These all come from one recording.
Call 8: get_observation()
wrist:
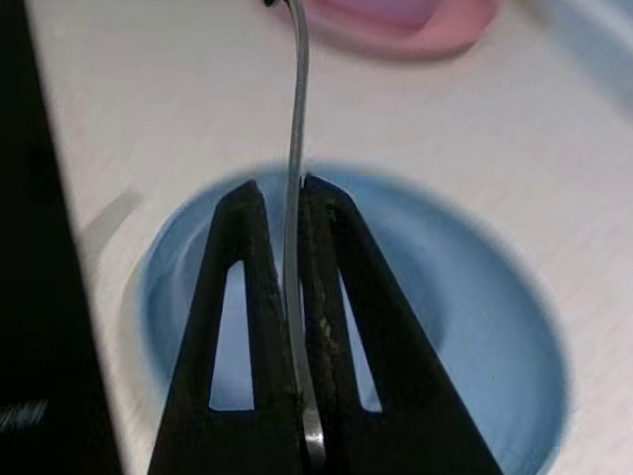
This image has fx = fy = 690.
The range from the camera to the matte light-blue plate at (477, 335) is 350 millimetres.
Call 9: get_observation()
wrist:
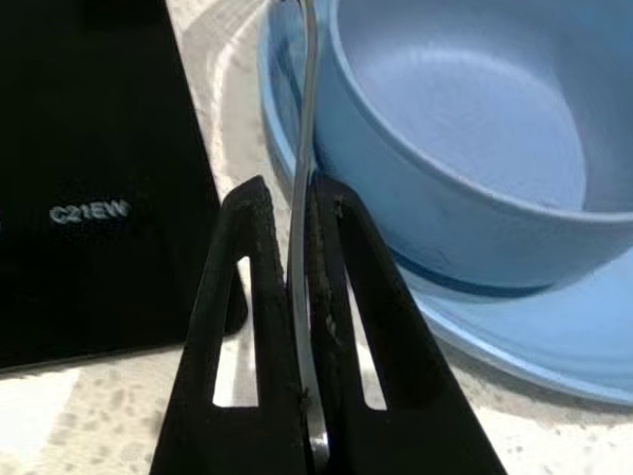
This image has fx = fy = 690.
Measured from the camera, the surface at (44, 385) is 168 millimetres away.
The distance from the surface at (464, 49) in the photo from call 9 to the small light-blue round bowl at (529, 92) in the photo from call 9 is 27 millimetres.
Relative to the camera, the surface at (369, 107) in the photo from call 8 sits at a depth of 469 millimetres.
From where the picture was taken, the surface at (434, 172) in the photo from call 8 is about 441 millimetres away.
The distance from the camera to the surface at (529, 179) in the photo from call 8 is 459 millimetres.
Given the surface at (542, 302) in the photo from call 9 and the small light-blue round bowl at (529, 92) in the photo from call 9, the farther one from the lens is the small light-blue round bowl at (529, 92) in the photo from call 9.
